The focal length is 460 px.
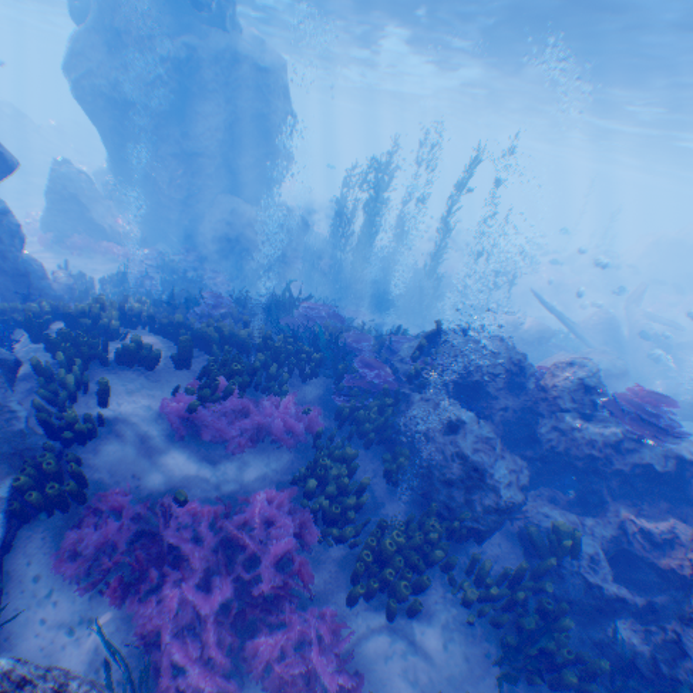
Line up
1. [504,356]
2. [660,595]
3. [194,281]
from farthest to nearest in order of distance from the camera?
[194,281] > [504,356] > [660,595]

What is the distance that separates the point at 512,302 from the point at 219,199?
24046 millimetres

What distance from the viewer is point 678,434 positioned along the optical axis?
8344 mm

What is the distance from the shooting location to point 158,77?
18.6 m

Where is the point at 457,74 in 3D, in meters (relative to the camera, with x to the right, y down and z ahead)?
(7.11, -17.73, 31.08)

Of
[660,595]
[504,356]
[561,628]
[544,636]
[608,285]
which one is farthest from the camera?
[608,285]

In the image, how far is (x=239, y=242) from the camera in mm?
21622

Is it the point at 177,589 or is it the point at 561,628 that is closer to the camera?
the point at 177,589

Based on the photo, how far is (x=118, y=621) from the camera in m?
5.48

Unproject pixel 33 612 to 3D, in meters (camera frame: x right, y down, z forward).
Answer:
(-3.81, 3.24, 5.14)

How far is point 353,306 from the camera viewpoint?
2192 cm

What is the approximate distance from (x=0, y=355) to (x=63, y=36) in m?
70.5

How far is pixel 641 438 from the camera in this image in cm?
844

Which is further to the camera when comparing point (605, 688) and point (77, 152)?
point (77, 152)

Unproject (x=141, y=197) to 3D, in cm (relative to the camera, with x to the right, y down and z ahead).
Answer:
(-1035, -748, 2234)

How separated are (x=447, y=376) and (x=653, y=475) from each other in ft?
12.9

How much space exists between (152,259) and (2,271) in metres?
8.53

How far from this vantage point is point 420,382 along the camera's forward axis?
380 inches

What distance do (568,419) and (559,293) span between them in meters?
31.6

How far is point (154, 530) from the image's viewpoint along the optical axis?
609 cm

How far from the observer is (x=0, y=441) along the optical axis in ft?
18.9

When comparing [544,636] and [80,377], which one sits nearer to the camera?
[544,636]

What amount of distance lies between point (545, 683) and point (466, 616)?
1219mm
